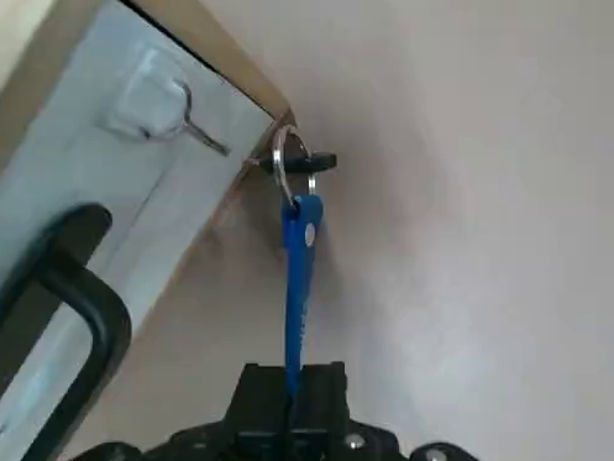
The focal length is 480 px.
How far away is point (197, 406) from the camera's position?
312 millimetres

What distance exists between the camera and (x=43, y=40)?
3.69 inches

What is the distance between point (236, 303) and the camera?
0.303 meters

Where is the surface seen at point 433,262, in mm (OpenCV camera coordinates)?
(76, 20, 286)

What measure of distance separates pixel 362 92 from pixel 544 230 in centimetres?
13.5

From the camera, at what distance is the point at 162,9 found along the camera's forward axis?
0.389 ft

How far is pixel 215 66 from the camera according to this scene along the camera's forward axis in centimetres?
16.3

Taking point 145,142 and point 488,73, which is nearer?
point 145,142

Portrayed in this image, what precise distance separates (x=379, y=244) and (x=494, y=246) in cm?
6.8

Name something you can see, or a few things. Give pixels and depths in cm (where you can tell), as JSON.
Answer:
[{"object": "hook", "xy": [198, 131]}, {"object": "blue-headed key", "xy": [299, 261]}, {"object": "box", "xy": [172, 124], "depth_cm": 14.8}]

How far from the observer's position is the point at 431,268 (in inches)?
11.29

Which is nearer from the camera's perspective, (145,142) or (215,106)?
(145,142)

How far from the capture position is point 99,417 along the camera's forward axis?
321mm

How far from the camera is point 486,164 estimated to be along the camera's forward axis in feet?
0.912

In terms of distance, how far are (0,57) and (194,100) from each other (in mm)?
73

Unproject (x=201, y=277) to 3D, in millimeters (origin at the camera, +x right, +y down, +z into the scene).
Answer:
(-66, 30, 304)

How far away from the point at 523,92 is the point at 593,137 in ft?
0.159

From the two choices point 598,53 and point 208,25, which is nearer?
point 208,25
